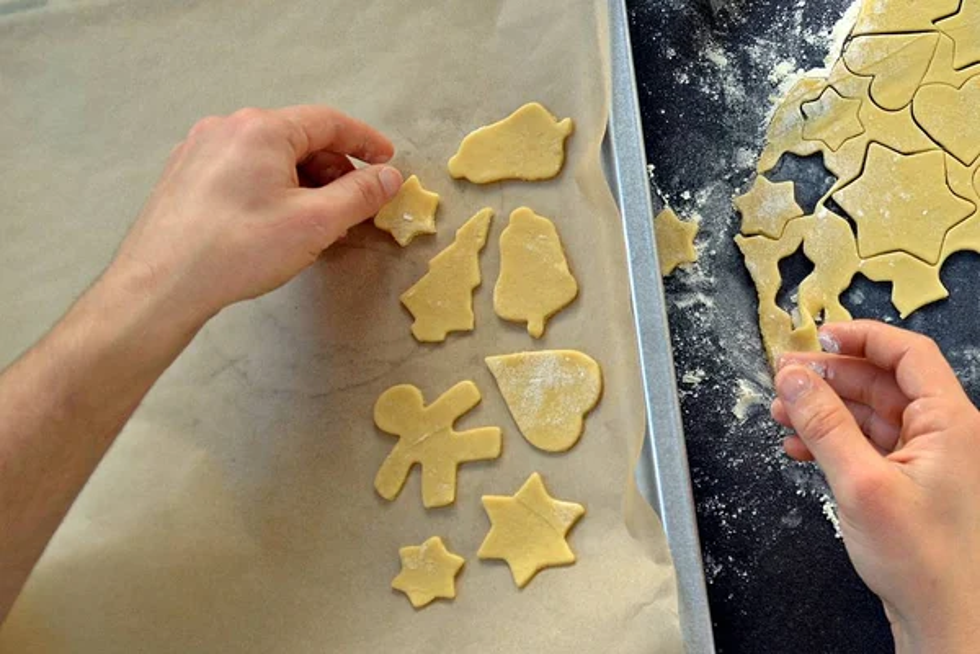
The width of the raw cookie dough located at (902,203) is 7cm.
